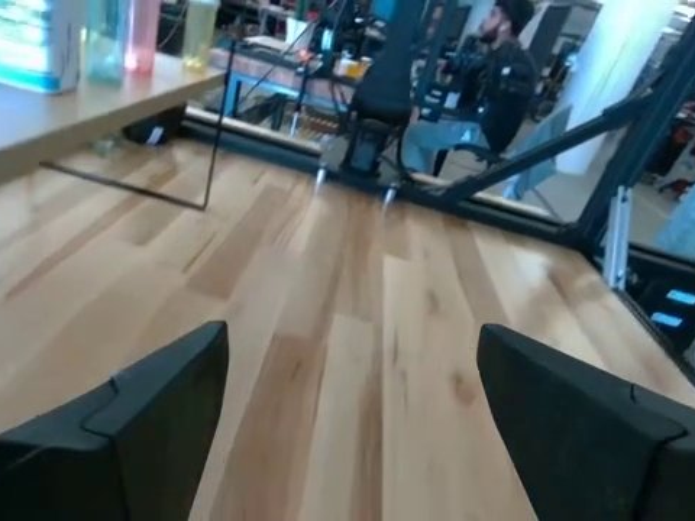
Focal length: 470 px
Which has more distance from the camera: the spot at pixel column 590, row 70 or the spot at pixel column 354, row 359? the spot at pixel column 590, row 70
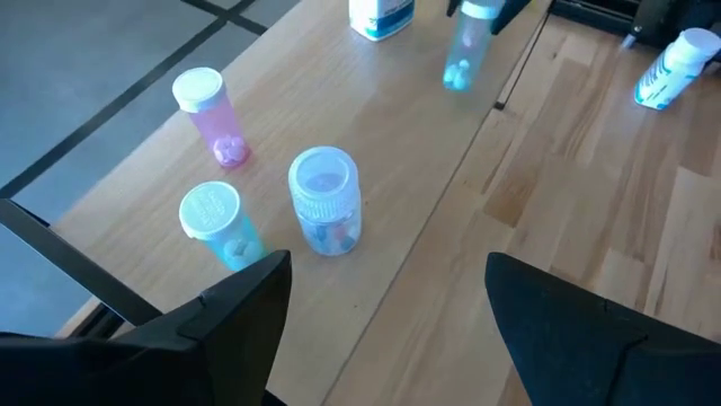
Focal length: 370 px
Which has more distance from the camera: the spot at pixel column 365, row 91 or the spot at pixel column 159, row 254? the spot at pixel column 365, row 91
